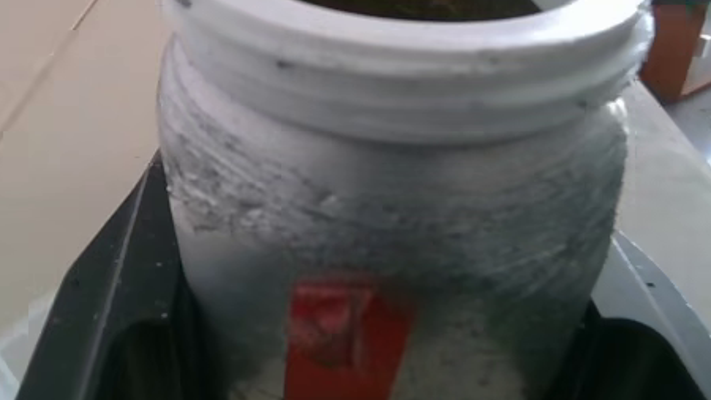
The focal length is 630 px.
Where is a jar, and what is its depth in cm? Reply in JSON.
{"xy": [441, 162], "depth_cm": 5.1}
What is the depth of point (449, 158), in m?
0.051
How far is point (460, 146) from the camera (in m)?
0.050
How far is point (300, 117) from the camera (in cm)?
5.0
